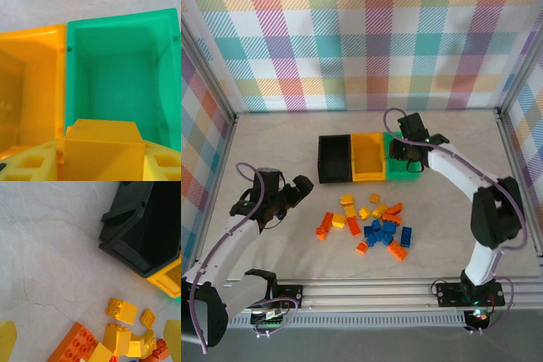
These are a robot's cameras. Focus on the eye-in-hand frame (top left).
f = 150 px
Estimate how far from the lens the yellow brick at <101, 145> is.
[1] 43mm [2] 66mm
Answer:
[2]
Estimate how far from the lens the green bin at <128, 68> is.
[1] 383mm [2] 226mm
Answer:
[2]
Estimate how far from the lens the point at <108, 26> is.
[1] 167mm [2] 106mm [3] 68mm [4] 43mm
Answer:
[1]
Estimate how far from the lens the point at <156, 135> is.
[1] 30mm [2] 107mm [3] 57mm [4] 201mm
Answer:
[4]
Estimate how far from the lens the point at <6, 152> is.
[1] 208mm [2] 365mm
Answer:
[1]
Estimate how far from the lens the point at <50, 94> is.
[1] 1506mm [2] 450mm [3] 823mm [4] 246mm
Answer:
[4]
